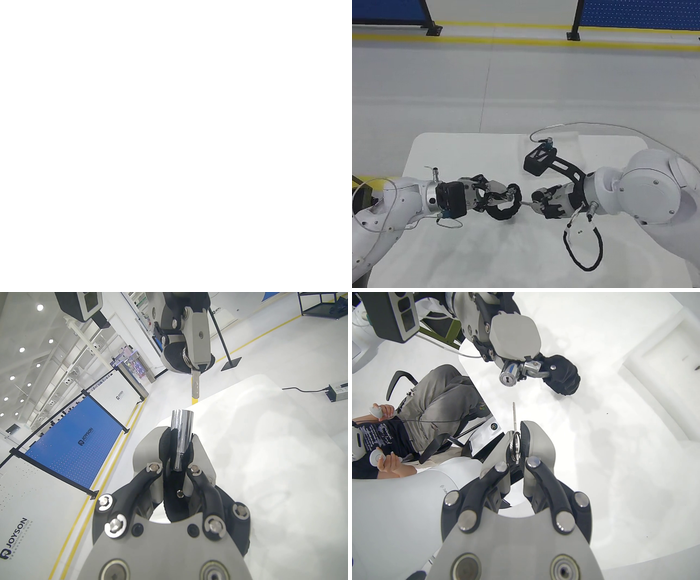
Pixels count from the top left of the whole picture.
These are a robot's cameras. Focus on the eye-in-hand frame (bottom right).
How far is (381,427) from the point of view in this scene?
0.652 m

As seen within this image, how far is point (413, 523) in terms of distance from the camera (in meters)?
0.252

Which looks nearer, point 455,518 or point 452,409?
point 455,518

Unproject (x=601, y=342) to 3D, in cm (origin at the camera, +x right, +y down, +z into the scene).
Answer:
(21.6, -24.0, 33.5)

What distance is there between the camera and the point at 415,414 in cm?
75.8

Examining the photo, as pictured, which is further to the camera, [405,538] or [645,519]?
[645,519]

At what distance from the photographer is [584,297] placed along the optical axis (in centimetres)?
33.2

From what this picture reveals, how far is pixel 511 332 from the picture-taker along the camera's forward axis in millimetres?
122

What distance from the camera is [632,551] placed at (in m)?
0.361

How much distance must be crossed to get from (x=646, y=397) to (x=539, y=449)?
1.258ft

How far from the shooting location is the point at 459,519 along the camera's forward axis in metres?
0.057

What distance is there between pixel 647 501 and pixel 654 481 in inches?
2.57

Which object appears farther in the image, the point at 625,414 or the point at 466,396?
the point at 466,396

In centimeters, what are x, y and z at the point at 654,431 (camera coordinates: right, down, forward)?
(34.3, 0.0, 31.3)

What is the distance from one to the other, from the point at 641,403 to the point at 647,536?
1.275 feet

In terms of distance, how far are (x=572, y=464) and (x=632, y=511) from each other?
21.5 cm

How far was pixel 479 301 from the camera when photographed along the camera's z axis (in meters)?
0.123
